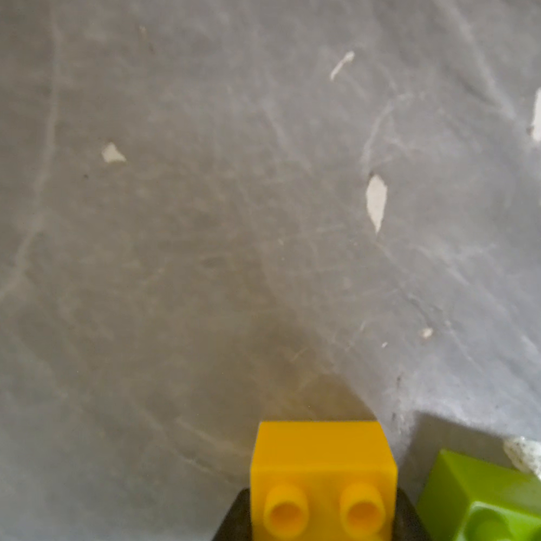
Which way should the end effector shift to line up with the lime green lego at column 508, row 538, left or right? Right
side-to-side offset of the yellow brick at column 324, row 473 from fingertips Right: 0.2 cm
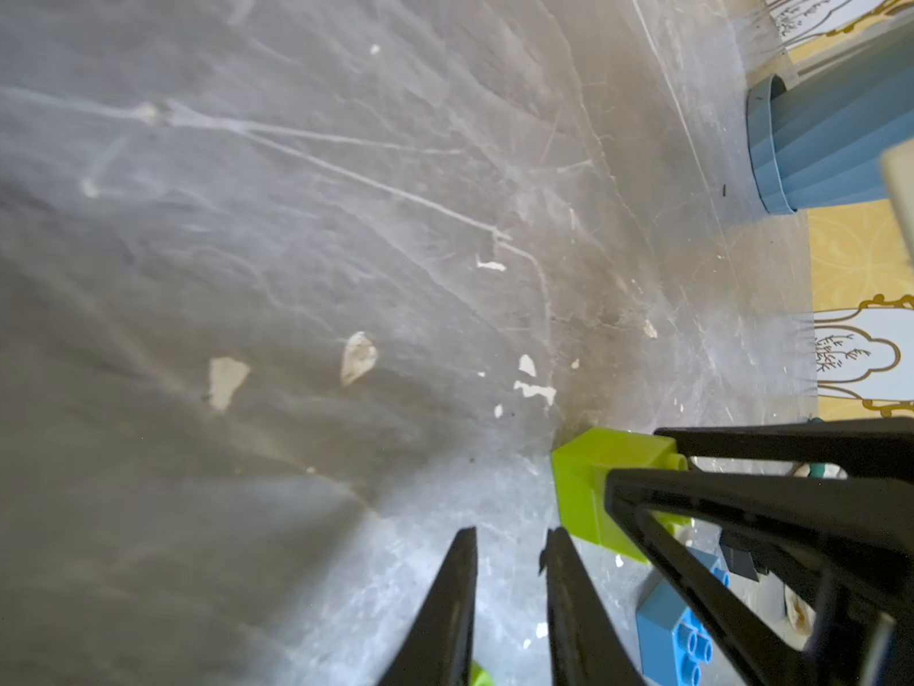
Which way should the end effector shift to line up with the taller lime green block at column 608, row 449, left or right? Right
